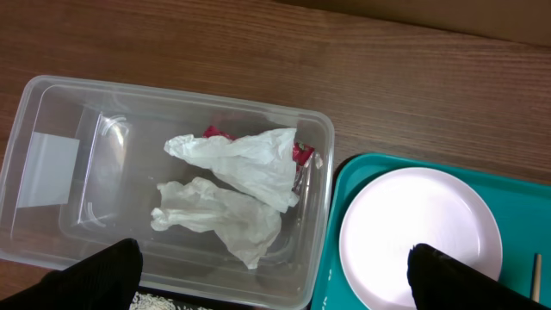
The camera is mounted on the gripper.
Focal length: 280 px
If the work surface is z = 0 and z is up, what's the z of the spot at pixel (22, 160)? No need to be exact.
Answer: Roughly 94 mm.
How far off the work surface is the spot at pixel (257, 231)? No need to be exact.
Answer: Roughly 32 mm.
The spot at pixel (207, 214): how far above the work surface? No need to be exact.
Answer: Roughly 38 mm.
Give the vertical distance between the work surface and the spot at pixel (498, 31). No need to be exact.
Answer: Roughly 17 mm.
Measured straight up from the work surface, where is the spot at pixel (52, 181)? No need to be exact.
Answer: Roughly 55 mm.
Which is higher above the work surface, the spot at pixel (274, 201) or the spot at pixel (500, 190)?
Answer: The spot at pixel (274, 201).
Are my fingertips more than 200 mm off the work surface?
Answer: Yes.
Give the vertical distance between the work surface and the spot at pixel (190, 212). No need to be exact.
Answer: Roughly 38 mm.
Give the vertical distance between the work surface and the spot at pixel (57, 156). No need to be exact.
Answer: Roughly 56 mm.
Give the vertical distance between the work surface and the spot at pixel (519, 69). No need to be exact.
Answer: Roughly 0 mm.
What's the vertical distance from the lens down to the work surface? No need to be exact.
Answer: Roughly 367 mm.
